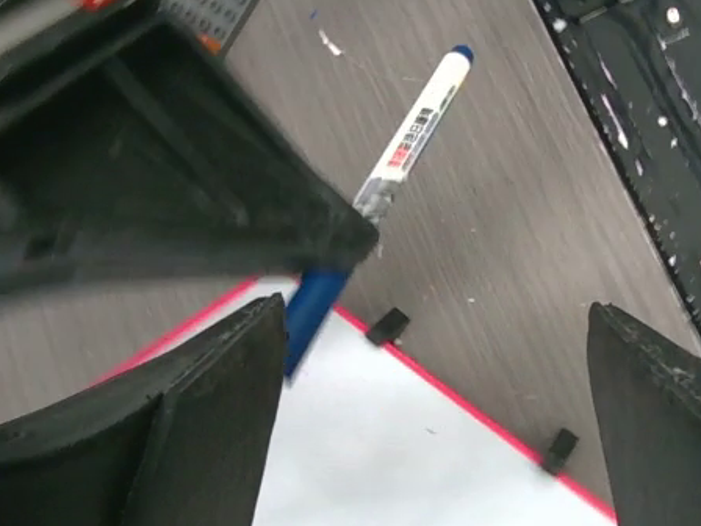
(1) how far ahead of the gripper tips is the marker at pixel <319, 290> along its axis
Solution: around 35 millimetres
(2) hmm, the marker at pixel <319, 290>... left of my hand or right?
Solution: left
